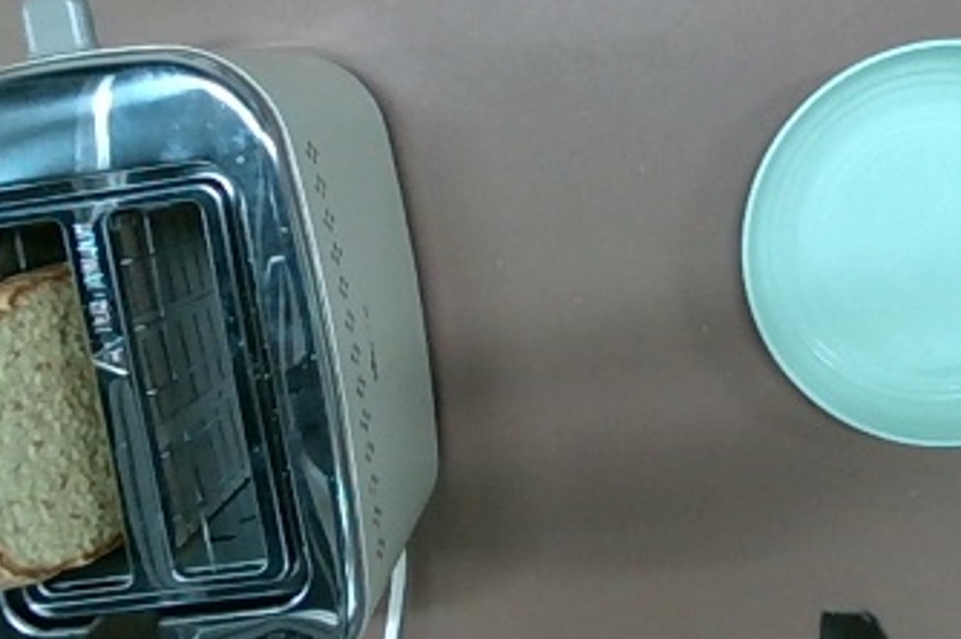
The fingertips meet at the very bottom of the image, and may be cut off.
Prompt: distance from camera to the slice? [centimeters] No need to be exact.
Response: 38

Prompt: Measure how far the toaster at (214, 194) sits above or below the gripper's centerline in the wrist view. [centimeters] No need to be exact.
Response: 5 up

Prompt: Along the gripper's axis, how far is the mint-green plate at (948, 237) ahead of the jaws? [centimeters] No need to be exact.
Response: 39

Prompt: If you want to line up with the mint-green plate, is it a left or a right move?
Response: right

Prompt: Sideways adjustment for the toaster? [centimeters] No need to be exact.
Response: 11 to the left

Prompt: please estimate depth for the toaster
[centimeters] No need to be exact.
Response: 39

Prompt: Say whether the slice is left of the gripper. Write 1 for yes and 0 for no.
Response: 1

